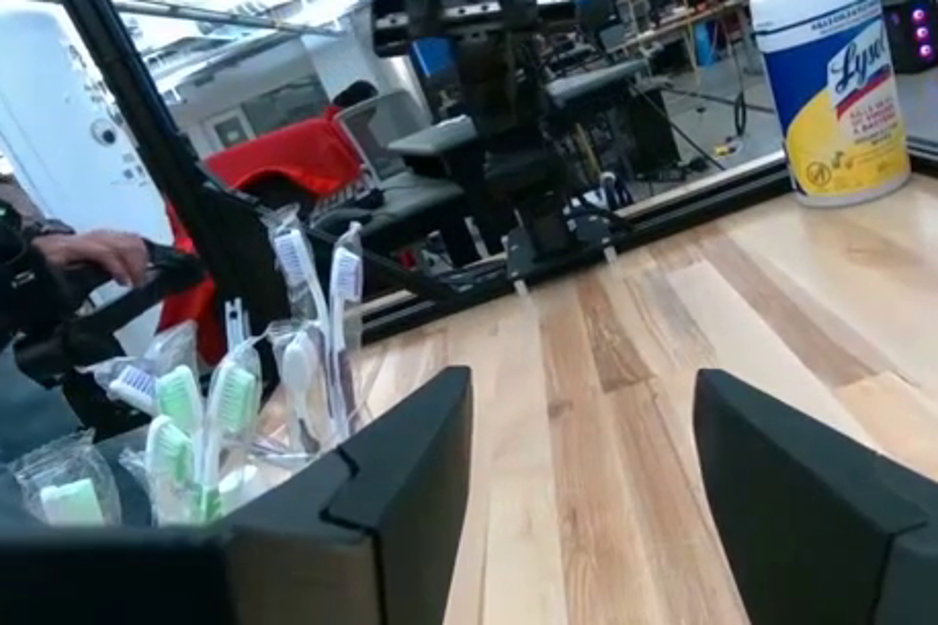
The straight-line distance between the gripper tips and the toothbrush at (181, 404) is 25.2 cm.
